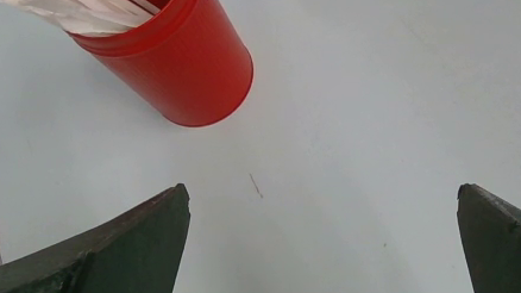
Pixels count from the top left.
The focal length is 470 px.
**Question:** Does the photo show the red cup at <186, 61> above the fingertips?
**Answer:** yes

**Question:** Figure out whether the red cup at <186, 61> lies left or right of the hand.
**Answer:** left

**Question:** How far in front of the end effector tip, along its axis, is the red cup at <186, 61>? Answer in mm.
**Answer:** 192

